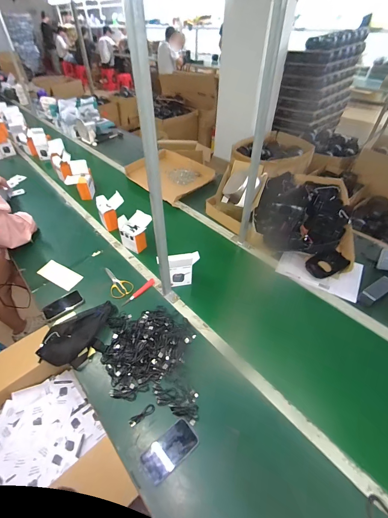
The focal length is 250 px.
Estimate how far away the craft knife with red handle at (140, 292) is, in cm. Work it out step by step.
Opposite edges: (123, 304), (155, 281)
Actual size across the line of sight ~ 15.8 cm
Apparent size = sqrt((155 - 123)**2 + (304 - 281)**2) = 39 px
Distance = focal length * actual size / apparent size = 250 * 15.8 / 39 = 101.3 cm
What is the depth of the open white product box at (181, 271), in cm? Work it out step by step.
Opposite edges: (183, 253), (183, 285)
Actual size across the line of sight ~ 12.6 cm
Apparent size = 285 - 253 = 32 px
Distance = focal length * actual size / apparent size = 250 * 12.6 / 32 = 98.4 cm
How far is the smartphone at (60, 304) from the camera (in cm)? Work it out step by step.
Opposite edges: (44, 317), (81, 296)
Actual size across the line of sight ~ 16.7 cm
Apparent size = sqrt((81 - 44)**2 + (317 - 296)**2) = 43 px
Distance = focal length * actual size / apparent size = 250 * 16.7 / 43 = 97.1 cm
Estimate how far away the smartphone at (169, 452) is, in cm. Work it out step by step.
Opposite edges: (146, 474), (192, 428)
Actual size across the line of sight ~ 16.6 cm
Apparent size = sqrt((192 - 146)**2 + (474 - 428)**2) = 65 px
Distance = focal length * actual size / apparent size = 250 * 16.6 / 65 = 63.8 cm
